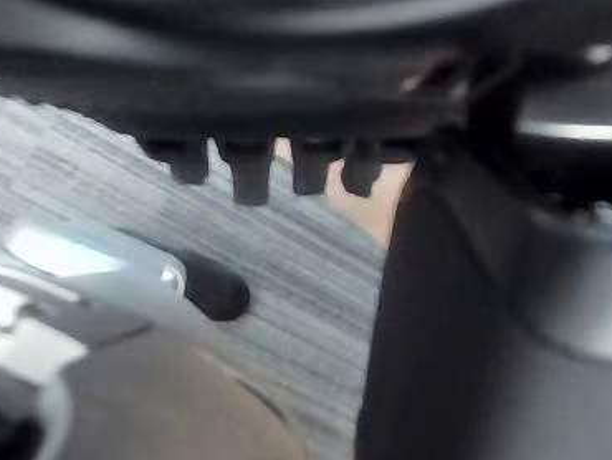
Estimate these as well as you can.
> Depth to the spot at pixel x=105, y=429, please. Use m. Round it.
Close to 0.07 m.
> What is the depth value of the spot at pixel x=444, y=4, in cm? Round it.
Looks like 5 cm.
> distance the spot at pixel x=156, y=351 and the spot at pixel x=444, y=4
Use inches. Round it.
The distance is about 3 in.
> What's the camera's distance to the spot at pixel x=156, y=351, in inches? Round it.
Depth: 4 in.
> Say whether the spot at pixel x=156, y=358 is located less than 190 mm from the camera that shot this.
yes
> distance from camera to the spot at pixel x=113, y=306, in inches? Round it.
Looks like 5 in.
